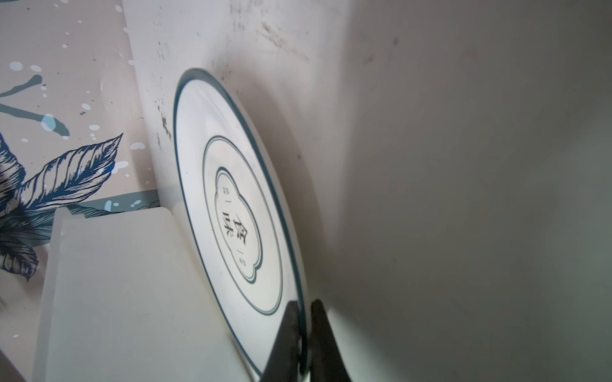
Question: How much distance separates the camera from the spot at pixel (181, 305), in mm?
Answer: 259 mm

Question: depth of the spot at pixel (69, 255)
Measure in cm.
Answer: 26.5 cm

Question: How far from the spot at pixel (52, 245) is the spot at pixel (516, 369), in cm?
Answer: 42.5 cm

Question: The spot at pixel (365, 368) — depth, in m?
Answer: 0.089 m

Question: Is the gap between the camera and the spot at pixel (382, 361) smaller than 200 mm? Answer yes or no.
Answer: yes

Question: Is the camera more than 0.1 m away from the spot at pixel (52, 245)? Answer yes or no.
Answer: yes

